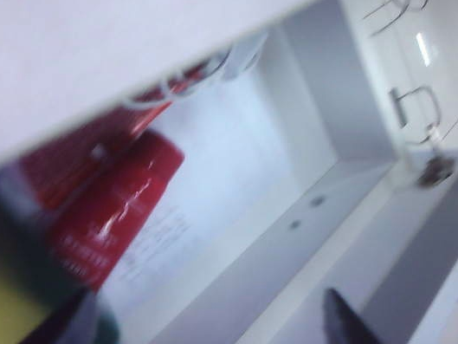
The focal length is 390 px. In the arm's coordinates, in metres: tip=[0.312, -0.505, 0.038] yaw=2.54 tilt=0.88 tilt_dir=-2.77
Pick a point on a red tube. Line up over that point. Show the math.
Red tube: at (112, 210)
Going straight down, the gripper lands at: (72, 244)
Gap right in the image: about 0.018 m
Gap up in the image: about 0.018 m
Image right, in the arm's axes = (cos(yaw), sin(yaw)) = (cos(2.54), sin(2.54)) = (-0.824, 0.566)
Image up, in the arm's axes = (-sin(yaw), cos(yaw)) = (-0.566, -0.824)
Move = gap right * image right + gap up * image up = 0.018 * (-0.824, 0.566) + 0.018 * (-0.566, -0.824) = (-0.025, -0.005) m
Target = tip + move = (0.312, -0.505) + (-0.025, -0.005) = (0.287, -0.510) m
Length of the move = sqrt((-0.025)^2 + (-0.005)^2) = 0.025 m
Lined up before moving (within 0.02 m)? 0.025 >= 0.02, so no
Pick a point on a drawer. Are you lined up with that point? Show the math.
Drawer: at (325, 213)
Going straight down, the gripper lands at: (72, 244)
Gap right in the image: about 0.187 m
Gap up in the image: about 0.019 m
Image right, in the arm's axes = (cos(yaw), sin(yaw)) = (cos(2.54), sin(2.54)) = (-0.824, 0.566)
Image up, in the arm's axes = (-sin(yaw), cos(yaw)) = (-0.566, -0.824)
Move = gap right * image right + gap up * image up = 0.187 * (-0.824, 0.566) + 0.019 * (-0.566, -0.824) = (-0.165, 0.090) m
Target = tip + move = (0.312, -0.505) + (-0.165, 0.090) = (0.147, -0.415) m
Length of the move = sqrt((-0.165)^2 + 0.090^2) = 0.188 m
Lined up (within 0.02 m)? 0.188 >= 0.02, so no
